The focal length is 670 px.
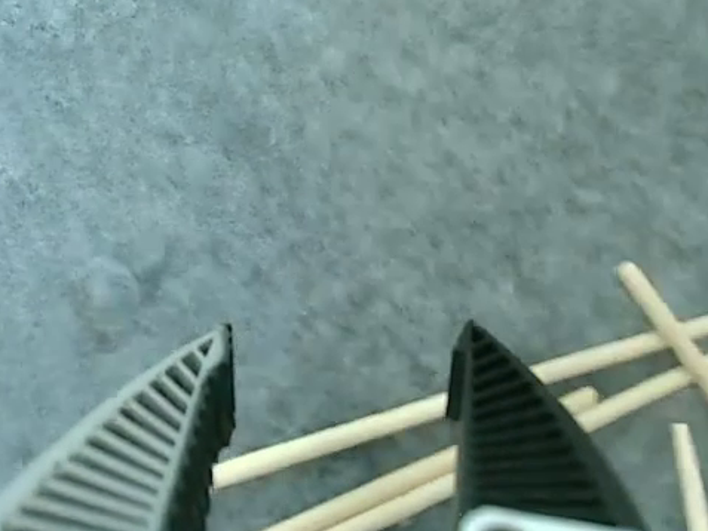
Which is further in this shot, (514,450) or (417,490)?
(417,490)

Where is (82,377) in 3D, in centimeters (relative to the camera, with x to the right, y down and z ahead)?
(-6.5, 2.7, 15.8)

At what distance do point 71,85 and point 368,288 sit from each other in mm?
91

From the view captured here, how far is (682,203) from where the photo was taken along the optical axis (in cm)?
19.8

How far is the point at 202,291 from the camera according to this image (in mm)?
166

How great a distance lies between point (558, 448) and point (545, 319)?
93 millimetres

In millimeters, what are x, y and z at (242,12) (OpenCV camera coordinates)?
(-29, -67, 174)

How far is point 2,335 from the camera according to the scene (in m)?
0.15

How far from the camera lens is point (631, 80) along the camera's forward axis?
0.654 ft

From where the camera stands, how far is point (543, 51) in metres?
0.20

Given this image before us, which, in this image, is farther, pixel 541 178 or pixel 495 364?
pixel 541 178

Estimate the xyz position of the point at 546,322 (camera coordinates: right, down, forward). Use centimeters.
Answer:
(5.1, 1.5, 18.5)

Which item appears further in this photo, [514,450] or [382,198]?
[382,198]

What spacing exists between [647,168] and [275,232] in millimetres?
107

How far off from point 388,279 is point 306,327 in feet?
0.08

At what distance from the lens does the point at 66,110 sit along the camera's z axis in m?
0.16

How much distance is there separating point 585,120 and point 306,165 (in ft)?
0.27

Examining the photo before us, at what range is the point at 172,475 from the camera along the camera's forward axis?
8.9 centimetres

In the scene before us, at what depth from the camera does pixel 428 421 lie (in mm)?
175

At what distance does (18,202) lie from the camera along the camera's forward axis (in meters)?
0.16

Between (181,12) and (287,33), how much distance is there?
28 mm
